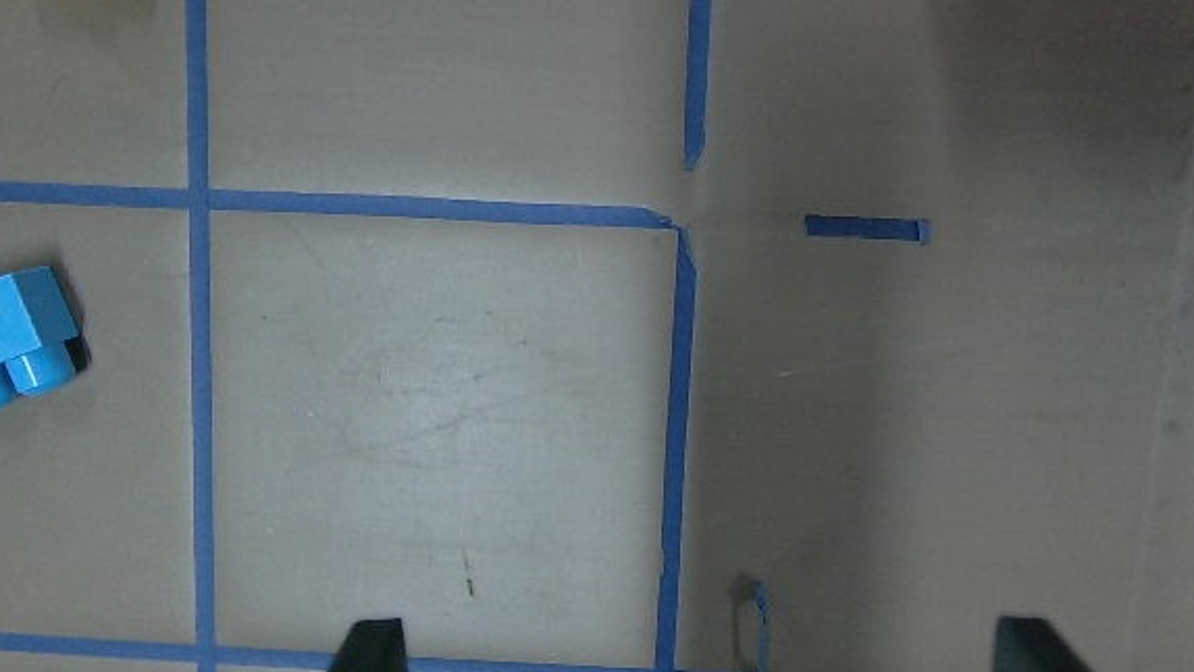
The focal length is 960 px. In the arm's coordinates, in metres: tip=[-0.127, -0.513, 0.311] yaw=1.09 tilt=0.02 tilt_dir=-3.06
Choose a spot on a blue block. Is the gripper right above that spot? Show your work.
Blue block: pixel (17, 323)
Where the gripper would land: (669, 342)
Gap right in the picture ~ -0.306 m
Gap up in the picture ~ 0.018 m
Picture right, in the arm's axes = (cos(yaw), sin(yaw)) = (cos(1.09), sin(1.09)) = (0.462, 0.887)
Picture up, in the arm's axes = (-sin(yaw), cos(yaw)) = (-0.887, 0.462)
Move = gap right * picture right + gap up * picture up = -0.306 * (0.462, 0.887) + 0.018 * (-0.887, 0.462) = (-0.157, -0.263) m
New position = tip + move = (-0.127, -0.513) + (-0.157, -0.263) = (-0.284, -0.776) m
Length of the move = sqrt((-0.157)**2 + (-0.263)**2) = 0.306 m
Lined up (within 0.02 m)? 0.306 >= 0.02, so no
